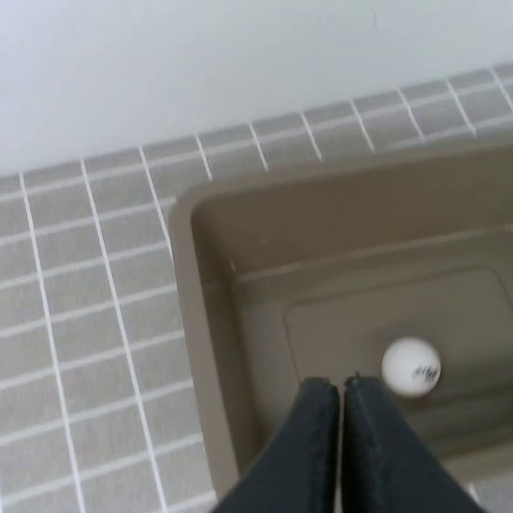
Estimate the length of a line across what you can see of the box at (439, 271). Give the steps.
Physical size ≈ 21.9 cm
Endpoints: (419, 146), (474, 480)
Size in pixels = √((474 - 419)² + (480 - 146)²) = 338 px
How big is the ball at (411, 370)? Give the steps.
Physical size ≈ 4.3 cm
Endpoints: (411, 337), (411, 398)
Size in pixels = 398 - 337 = 61 px
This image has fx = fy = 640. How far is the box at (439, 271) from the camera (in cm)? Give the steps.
Depth = focal length × physical size / size in pixels = 640 × 21.9 / 338 = 41.5 cm
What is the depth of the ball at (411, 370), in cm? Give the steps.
Depth = focal length × physical size / size in pixels = 640 × 4.3 / 61 = 45.1 cm
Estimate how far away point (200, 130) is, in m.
0.551
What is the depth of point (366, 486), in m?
0.084
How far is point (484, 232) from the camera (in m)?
0.536
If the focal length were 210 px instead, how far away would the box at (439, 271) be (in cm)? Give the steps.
Depth = focal length × physical size / size in pixels = 210 × 21.9 / 338 = 13.6 cm
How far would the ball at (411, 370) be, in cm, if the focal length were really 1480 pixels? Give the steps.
Depth = focal length × physical size / size in pixels = 1480 × 4.3 / 61 = 104.3 cm
